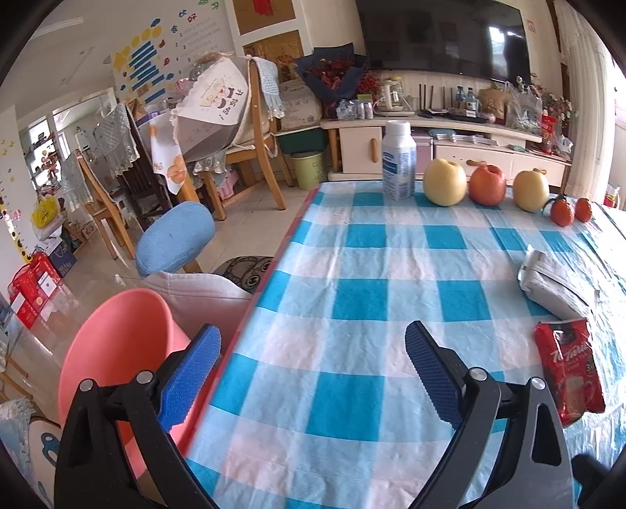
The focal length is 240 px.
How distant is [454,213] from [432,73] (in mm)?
1449

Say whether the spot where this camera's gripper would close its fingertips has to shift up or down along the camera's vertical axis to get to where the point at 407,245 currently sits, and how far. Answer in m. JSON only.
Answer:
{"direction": "up", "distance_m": 0.053}

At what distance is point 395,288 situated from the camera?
246 millimetres

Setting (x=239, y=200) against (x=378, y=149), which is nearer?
(x=378, y=149)

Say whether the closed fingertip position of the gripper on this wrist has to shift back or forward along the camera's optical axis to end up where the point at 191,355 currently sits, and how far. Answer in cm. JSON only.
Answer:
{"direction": "back", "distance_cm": 5.0}

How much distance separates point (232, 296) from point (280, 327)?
0.084 m

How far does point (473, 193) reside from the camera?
1.131 feet

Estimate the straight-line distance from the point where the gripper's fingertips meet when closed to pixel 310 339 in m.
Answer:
0.095

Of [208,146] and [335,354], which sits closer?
[335,354]

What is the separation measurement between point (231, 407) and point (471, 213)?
41.8cm

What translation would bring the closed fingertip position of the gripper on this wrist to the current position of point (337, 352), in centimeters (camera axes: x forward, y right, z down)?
(7.1, 2.0, 4.7)

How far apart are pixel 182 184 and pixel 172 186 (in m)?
0.063

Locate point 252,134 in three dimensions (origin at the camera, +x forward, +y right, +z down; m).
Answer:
(1.141, -0.332, -0.668)

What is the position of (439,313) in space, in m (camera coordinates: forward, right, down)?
(0.211, 0.122, 0.053)

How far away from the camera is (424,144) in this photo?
1.128m

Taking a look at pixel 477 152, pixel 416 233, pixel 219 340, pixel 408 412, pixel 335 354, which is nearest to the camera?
pixel 219 340

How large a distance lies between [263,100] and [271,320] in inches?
46.98

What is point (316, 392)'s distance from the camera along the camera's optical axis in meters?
0.175

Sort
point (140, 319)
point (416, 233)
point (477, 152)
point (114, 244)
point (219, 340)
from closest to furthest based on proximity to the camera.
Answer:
point (219, 340)
point (140, 319)
point (416, 233)
point (477, 152)
point (114, 244)

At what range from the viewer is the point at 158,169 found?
0.910 metres

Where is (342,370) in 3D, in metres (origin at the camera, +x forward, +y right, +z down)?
(0.187, 0.023, 0.093)

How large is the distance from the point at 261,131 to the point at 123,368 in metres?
1.204

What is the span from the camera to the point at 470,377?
6.4 cm

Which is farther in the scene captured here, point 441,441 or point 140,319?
point 140,319

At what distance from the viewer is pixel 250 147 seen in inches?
45.87

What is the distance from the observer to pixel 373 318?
22.2 cm

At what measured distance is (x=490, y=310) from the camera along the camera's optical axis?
196 mm
